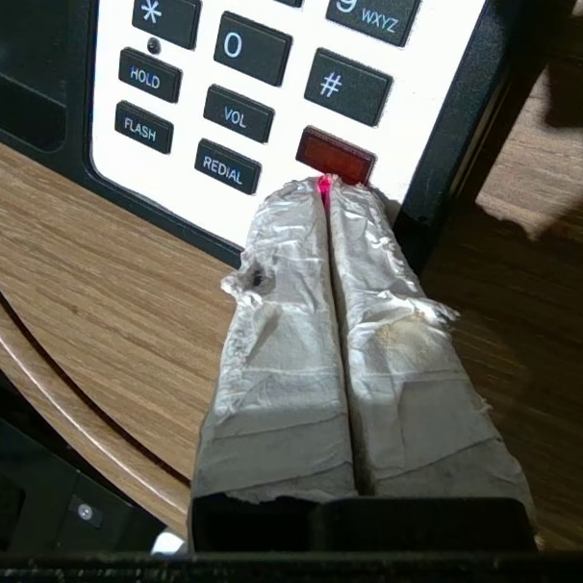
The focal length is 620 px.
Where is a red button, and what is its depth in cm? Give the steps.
Location: (337, 158)
Endpoints: (300, 143), (369, 172)
Apparent size = √((369 - 300)² + (172 - 143)²) = 75 px
Real size ≈ 1.5 cm
Distance = focal length × real size / apparent size = 620 × 1.5 / 75 = 12.4 cm
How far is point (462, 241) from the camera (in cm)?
14.2
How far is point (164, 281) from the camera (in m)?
0.184
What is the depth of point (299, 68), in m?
0.119
